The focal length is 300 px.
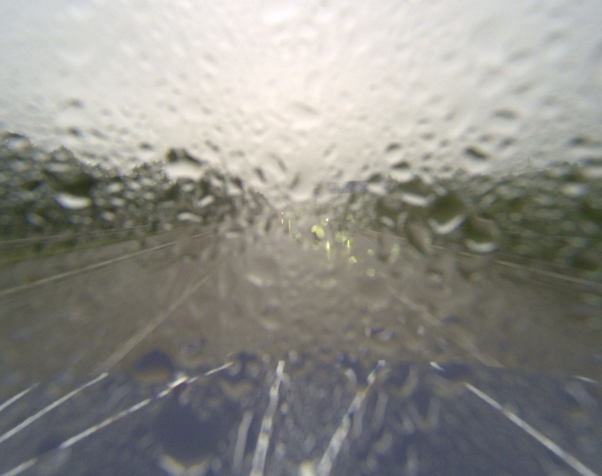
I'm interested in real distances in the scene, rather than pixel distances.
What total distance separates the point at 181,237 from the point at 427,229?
1467 centimetres

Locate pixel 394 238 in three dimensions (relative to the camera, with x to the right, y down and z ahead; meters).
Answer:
(4.66, -0.02, 15.38)

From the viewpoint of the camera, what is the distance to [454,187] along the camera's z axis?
8207cm

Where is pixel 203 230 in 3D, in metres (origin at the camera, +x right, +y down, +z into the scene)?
(-8.63, -0.74, 25.28)

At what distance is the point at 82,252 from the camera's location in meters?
12.6

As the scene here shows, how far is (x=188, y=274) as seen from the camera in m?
7.92

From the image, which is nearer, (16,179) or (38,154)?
(16,179)

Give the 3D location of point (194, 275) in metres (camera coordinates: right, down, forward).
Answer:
(-2.86, 0.95, 7.71)

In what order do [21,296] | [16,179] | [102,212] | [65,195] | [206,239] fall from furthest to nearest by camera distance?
[102,212] > [65,195] > [16,179] > [206,239] > [21,296]

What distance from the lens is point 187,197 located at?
35385 millimetres

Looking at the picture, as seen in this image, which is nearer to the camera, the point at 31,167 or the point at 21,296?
the point at 21,296

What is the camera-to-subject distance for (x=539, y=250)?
27.3 ft

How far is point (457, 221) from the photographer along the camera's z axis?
12191mm

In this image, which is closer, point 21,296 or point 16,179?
point 21,296

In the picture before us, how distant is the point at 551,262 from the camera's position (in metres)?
7.72

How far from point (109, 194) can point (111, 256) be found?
4255 cm

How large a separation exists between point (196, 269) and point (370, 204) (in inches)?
1042

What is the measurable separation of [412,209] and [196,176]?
42396 millimetres

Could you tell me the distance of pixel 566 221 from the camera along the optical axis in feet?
27.3

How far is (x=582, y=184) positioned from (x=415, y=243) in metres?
5.62

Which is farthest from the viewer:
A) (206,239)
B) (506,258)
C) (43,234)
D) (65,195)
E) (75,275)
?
(65,195)

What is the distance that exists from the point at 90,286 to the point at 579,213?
13.1 meters

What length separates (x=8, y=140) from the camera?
36530mm
